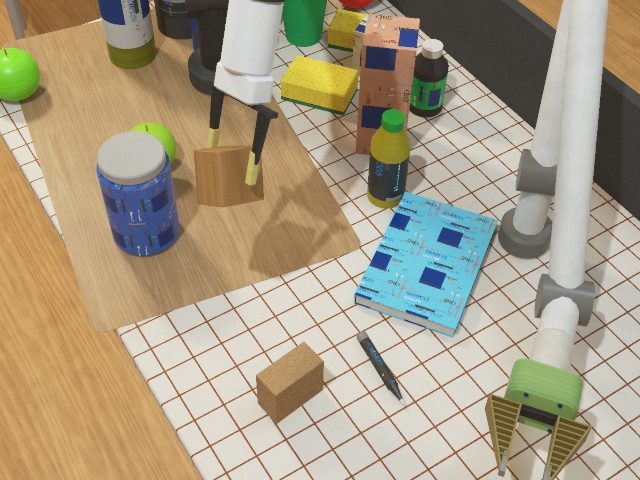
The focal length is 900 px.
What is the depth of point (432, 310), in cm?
110.6
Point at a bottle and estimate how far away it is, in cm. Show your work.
Position in the image: (429, 80)
Opposite edges: (425, 116), (434, 39)
Span in pixels = sqrt((434 - 425)^2 + (116 - 39)^2) = 78 px
Physical span: about 11.9 cm
Depth = focal length * physical span / span in pixels = 900 * 11.9 / 78 = 137.3 cm
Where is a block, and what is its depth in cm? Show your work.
Position in the image: (226, 176)
Opposite edges: (227, 146), (231, 205)
Span in pixels = sqrt((231 - 227)^2 + (205 - 146)^2) = 59 px
Physical span: about 6.2 cm
Depth = focal length * physical span / span in pixels = 900 * 6.2 / 59 = 94.6 cm
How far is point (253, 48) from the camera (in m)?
0.882
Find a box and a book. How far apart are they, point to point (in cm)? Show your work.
Box: pixel (290, 382), depth: about 98.5 cm
Book: pixel (426, 264), depth: about 115.3 cm
Difference across the image: about 21.1 cm
Depth difference = 115.3 - 98.5 = 16.8 cm
Distance = sqrt(difference across the image^2 + depth difference^2) = sqrt(21.1^2 + 16.8^2) = 27.0 cm
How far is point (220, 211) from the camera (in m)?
1.232
